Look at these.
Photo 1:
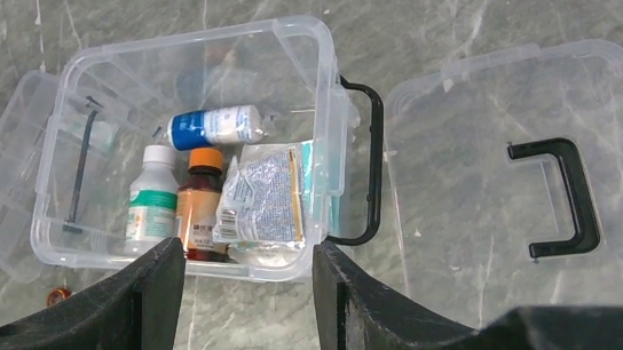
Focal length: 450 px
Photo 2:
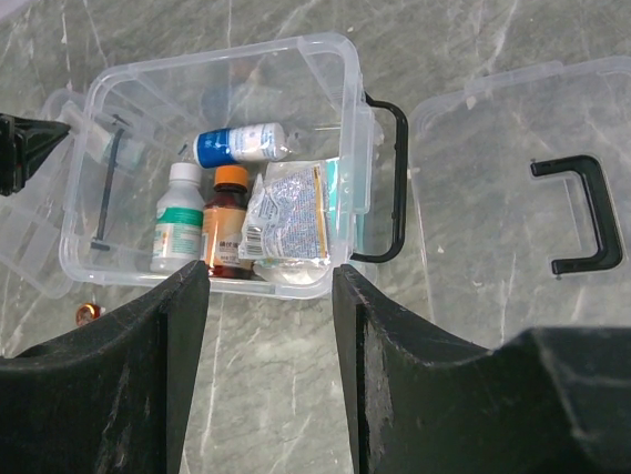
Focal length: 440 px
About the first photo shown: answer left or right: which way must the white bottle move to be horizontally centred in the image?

right

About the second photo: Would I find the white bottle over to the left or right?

left

